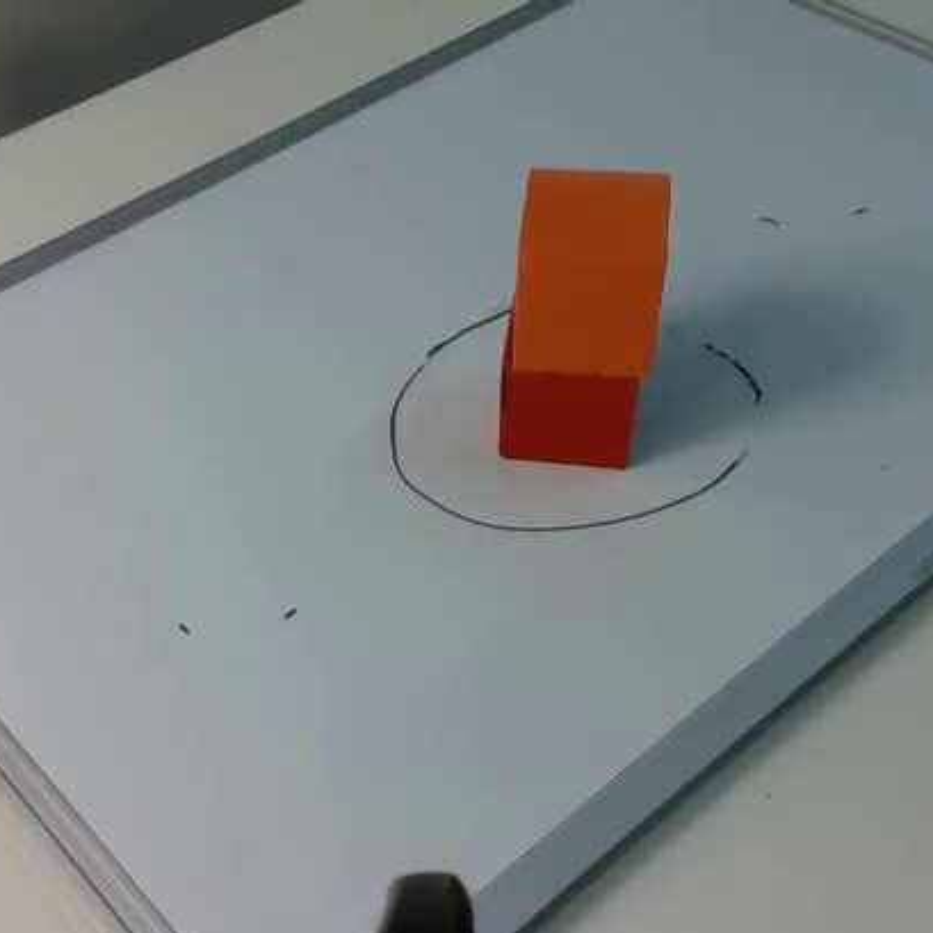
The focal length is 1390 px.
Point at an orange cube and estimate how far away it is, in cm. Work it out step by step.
Location: (594, 274)
Endpoints: (567, 464), (601, 171)
Apparent span = sqrt((601 - 567)^2 + (464 - 171)^2) = 295 px
Physical span ≈ 10.8 cm
Distance from the camera = focal length * physical span / apparent span = 1390 * 10.8 / 295 = 50.9 cm
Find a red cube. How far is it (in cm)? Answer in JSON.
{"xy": [564, 416], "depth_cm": 51.8}
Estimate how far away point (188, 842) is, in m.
0.442
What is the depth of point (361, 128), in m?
0.711
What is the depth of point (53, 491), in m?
0.548
